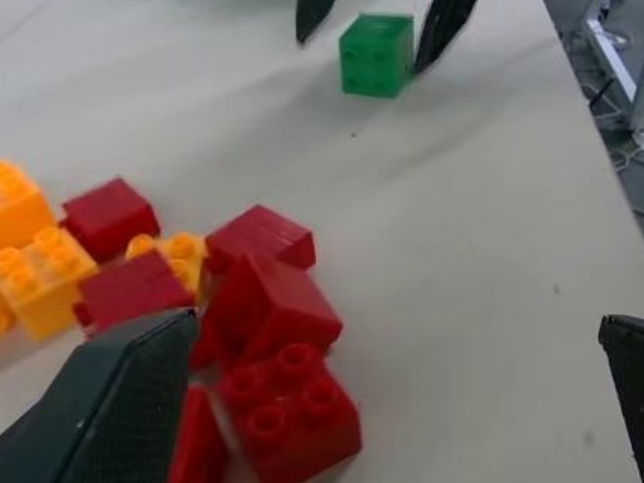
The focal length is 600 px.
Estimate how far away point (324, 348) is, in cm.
18.6
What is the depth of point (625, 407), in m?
0.10
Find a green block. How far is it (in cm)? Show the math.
Position in the image: (377, 43)
Endpoints: (375, 15), (375, 96)
Size in the image = 96 - 15 = 81 px
Actual size ≈ 4.2 cm
Distance from the camera = focal length · actual size / size in the image = 600 · 4.2 / 81 = 31.1 cm
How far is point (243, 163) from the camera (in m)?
0.29
